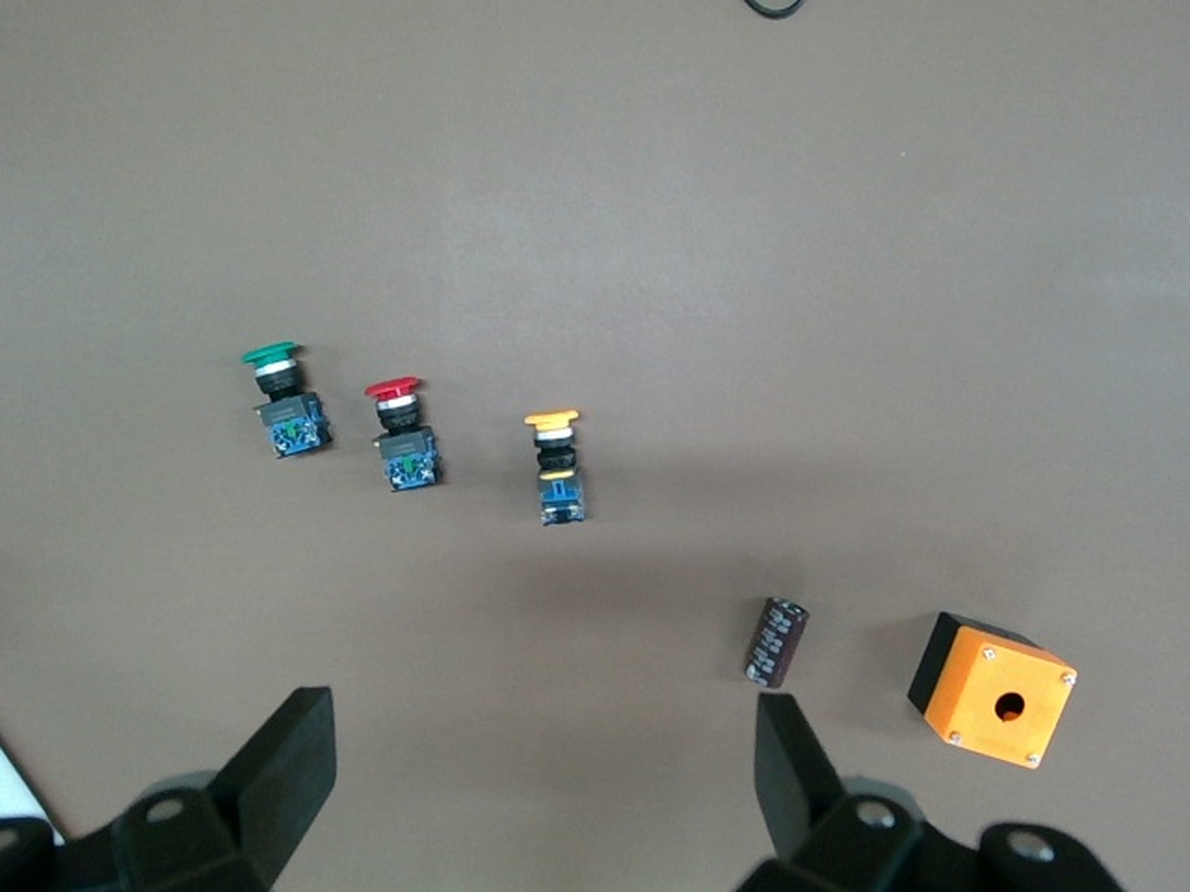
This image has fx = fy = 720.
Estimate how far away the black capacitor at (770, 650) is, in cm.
53.2
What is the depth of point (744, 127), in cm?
50.4
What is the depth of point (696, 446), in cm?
53.7
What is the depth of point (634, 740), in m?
0.571
